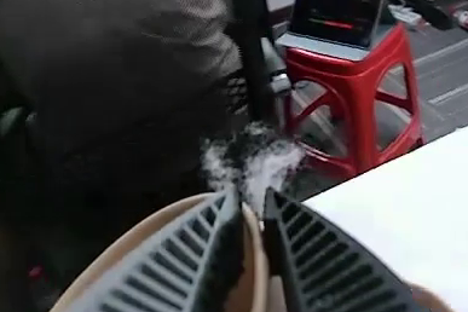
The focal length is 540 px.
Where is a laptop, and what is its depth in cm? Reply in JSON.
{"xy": [339, 12], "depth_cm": 137.5}
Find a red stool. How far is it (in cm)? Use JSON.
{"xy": [356, 90], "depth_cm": 132.8}
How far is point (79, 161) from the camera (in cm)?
83.1
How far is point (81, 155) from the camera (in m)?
0.824
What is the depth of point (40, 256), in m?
0.877
